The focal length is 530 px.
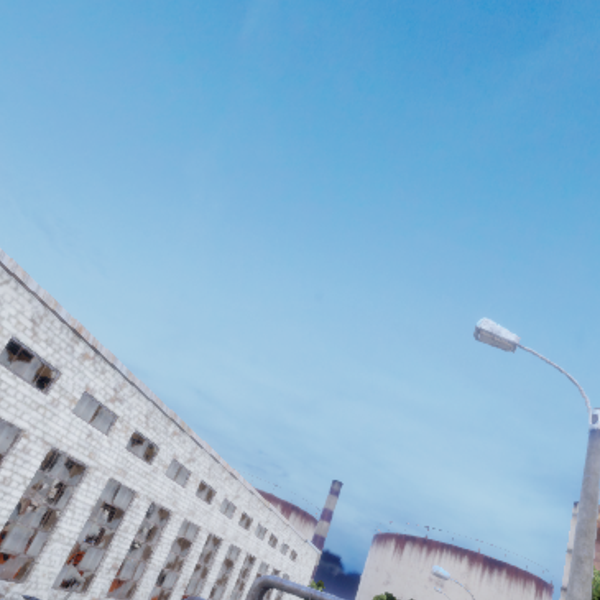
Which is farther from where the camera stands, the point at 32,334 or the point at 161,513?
the point at 161,513

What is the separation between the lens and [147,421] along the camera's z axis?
2748cm

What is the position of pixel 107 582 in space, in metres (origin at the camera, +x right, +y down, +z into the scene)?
(-9.66, 14.55, 26.47)

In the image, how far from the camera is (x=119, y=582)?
32.7m

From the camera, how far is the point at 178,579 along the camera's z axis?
33.2 m

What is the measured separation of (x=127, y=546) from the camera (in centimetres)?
2755

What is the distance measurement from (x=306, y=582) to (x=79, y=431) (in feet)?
169

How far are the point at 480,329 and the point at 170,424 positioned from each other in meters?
23.2

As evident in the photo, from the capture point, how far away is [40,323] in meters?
20.6

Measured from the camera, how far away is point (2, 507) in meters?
20.1

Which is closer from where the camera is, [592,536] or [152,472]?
[592,536]

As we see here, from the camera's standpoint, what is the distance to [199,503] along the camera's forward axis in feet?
112

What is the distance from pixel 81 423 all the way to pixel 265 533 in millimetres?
29051

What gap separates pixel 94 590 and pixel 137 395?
32.4ft

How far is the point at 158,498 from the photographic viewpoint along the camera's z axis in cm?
2956

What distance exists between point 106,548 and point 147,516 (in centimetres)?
3688

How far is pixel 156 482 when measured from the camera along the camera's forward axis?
1148 inches

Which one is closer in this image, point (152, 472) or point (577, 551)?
point (577, 551)

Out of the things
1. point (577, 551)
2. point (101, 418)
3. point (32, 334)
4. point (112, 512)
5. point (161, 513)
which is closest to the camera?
point (577, 551)

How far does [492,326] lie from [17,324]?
16742 mm

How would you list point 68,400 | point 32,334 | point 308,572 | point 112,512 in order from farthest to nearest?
1. point 308,572
2. point 112,512
3. point 68,400
4. point 32,334

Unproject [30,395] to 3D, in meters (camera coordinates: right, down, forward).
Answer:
(-9.93, 3.76, 20.59)

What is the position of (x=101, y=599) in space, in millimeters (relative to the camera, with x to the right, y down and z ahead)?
(-9913, 15261, 26199)
